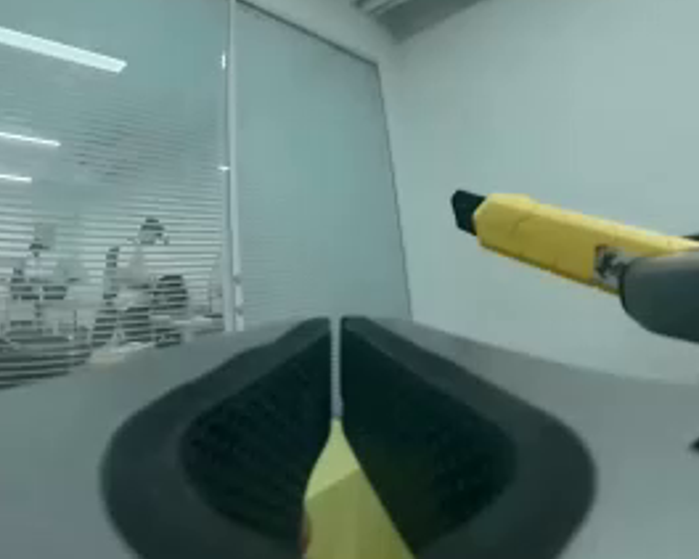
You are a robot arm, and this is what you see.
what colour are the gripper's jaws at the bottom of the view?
black
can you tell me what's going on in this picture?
a gripper's two dark jaws point toward a room with a glass partition with stripes on it, while a yellow piece with a dark tip sticks in from the right.
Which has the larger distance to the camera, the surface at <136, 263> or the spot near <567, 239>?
the surface at <136, 263>
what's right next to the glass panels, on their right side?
a plain pale wall
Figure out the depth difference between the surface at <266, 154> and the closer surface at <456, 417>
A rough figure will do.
1.36 metres
